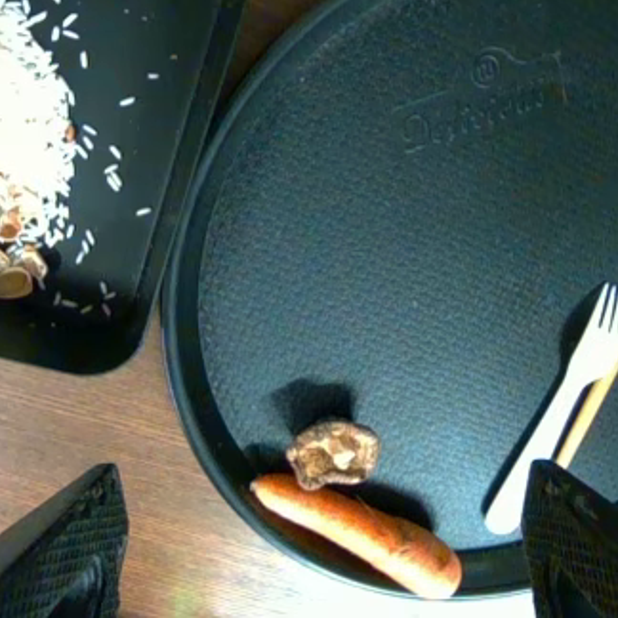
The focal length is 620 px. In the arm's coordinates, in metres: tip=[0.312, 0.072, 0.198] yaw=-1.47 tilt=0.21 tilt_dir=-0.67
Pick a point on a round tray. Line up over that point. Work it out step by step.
Round tray: pixel (473, 124)
Going straight down, the gripper lands at: (261, 217)
Error right in the picture ≈ 0.101 m
Error up in the picture ≈ 0.042 m
Picture right, in the arm's axes = (cos(yaw), sin(yaw)) = (cos(-1.47), sin(-1.47)) = (0.101, -0.995)
Picture up, in the arm's axes = (-sin(yaw), cos(yaw)) = (0.995, 0.101)
Move = error right × picture right + error up × picture up = 0.101 × (0.101, -0.995) + 0.042 × (0.995, 0.101) = (0.052, -0.096) m
New position = tip + move = (0.312, 0.072) + (0.052, -0.096) = (0.364, -0.024) m
Distance to move = √(0.052² + (-0.096)²) = 0.109 m
Lined up already (within 0.02 m)? 0.109 ≥ 0.02, so no
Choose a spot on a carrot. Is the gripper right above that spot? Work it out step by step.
Carrot: pixel (376, 535)
Going straight down, the gripper lands at: (261, 217)
Error right in the picture ≈ 0.057 m
Error up in the picture ≈ -0.171 m
Picture right, in the arm's axes = (cos(yaw), sin(yaw)) = (cos(-1.47), sin(-1.47)) = (0.101, -0.995)
Picture up, in the arm's axes = (-sin(yaw), cos(yaw)) = (0.995, 0.101)
Move = error right × picture right + error up × picture up = 0.057 × (0.101, -0.995) + (-0.171) × (0.995, 0.101) = (-0.164, -0.074) m
New position = tip + move = (0.312, 0.072) + (-0.164, -0.074) = (0.148, -0.002) m
Distance to move = √((-0.164)² + (-0.074)²) = 0.180 m
Lined up (within 0.02 m)? 0.180 ≥ 0.02, so no
